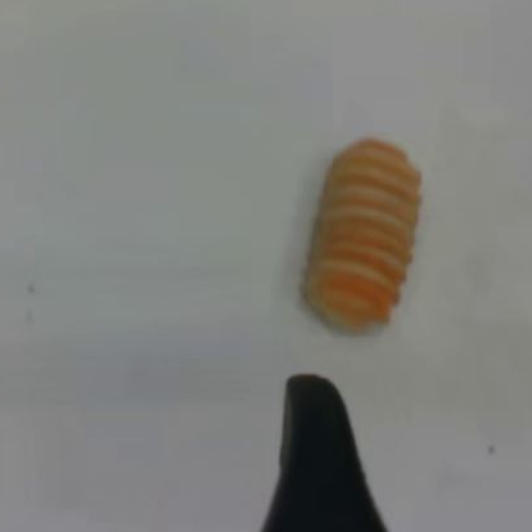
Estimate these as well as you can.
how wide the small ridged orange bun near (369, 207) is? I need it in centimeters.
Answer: 6.2 centimeters.
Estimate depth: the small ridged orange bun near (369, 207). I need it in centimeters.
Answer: 50.6 centimeters.
